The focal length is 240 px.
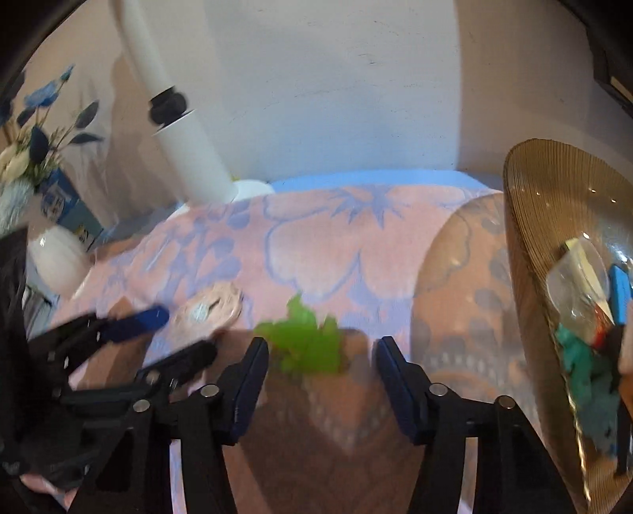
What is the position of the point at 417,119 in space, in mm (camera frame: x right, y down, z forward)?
(96, -155, 185)

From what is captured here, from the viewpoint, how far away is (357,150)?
0.23 m

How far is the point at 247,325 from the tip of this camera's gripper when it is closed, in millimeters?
47

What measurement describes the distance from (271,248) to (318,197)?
5.8cm

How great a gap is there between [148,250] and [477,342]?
277 millimetres

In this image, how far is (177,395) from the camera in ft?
0.39

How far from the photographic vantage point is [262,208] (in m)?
0.18

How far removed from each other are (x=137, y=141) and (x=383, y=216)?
33.8 centimetres

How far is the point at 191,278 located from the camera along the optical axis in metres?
0.16

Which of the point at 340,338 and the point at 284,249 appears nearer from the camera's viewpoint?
the point at 340,338

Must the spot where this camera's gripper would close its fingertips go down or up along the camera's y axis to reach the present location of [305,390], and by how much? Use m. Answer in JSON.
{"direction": "down", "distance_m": 0.019}

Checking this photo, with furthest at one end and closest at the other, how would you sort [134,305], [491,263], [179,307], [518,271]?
[134,305]
[179,307]
[491,263]
[518,271]

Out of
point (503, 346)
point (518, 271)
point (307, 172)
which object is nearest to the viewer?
point (518, 271)

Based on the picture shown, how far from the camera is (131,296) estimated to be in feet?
0.61

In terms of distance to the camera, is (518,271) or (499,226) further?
(499,226)

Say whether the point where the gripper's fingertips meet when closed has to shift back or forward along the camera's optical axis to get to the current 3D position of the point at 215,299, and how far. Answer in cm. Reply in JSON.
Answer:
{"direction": "forward", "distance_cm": 2.0}

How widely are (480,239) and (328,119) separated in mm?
177

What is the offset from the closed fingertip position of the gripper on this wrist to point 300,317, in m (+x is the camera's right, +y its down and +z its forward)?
(-0.012, -0.015, 0.008)

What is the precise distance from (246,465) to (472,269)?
0.554ft

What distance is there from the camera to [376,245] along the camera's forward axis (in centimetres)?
15.4

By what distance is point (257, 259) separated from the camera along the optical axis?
0.16 m

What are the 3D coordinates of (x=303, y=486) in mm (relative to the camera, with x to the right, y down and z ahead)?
(-7, 96, 83)

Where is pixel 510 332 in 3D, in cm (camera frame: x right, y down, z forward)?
(10.5, 2.9, 10.1)

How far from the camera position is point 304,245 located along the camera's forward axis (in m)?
0.16

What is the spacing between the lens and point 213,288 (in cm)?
15.4

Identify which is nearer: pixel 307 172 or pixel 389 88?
pixel 389 88

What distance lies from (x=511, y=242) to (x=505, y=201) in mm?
17
